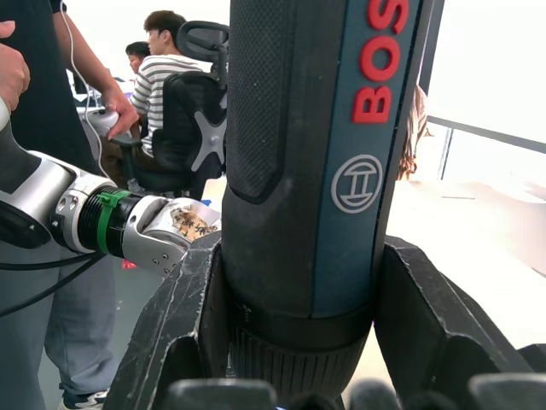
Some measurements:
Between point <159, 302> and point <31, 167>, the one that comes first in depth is point <159, 302>.
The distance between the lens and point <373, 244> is 6.9 cm.
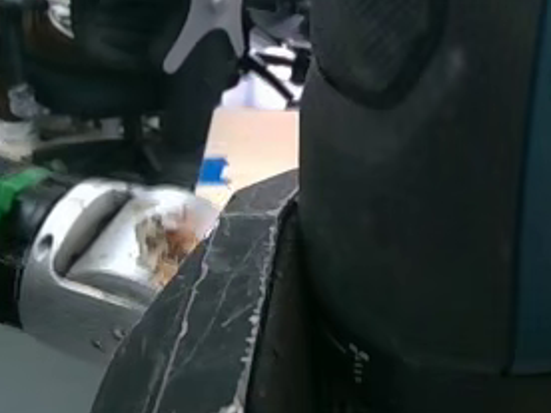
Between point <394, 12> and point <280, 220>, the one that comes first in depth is point <394, 12>.
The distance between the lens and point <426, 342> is 7.1 cm.
